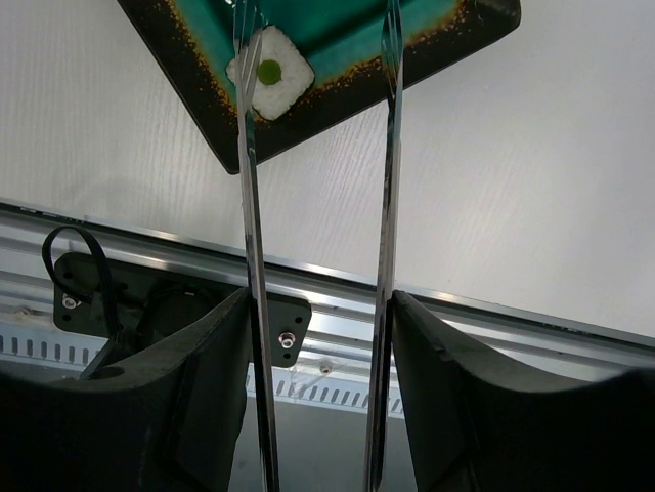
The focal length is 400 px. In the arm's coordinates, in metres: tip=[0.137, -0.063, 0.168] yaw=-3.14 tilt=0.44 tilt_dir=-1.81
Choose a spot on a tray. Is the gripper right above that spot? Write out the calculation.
Tray: at (187, 33)
Going straight down, the gripper lands at: (302, 182)
Error right in the image ≈ -0.067 m
Error up in the image ≈ 0.095 m
Image right, in the arm's axes = (cos(yaw), sin(yaw)) = (cos(-3.14), sin(-3.14)) = (-1.000, -0.002)
Image up, in the arm's axes = (-sin(yaw), cos(yaw)) = (0.002, -1.000)
Move = error right × image right + error up × image up = -0.067 × (-1.000, -0.002) + 0.095 × (0.002, -1.000) = (0.067, -0.095) m
Target = tip + move = (0.137, -0.063) + (0.067, -0.095) = (0.204, -0.158) m
Distance to move = √(0.067² + (-0.095)²) = 0.116 m
Lined up (within 0.02 m)? 0.116 ≥ 0.02, so no
